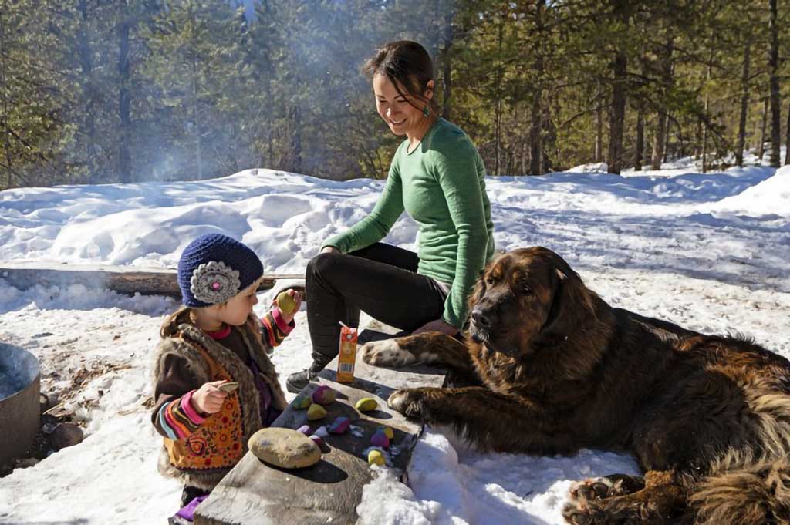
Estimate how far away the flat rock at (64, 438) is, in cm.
359.0
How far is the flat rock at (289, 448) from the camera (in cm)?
193.9
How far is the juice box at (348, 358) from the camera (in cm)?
265.6
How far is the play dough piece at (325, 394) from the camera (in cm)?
244.5
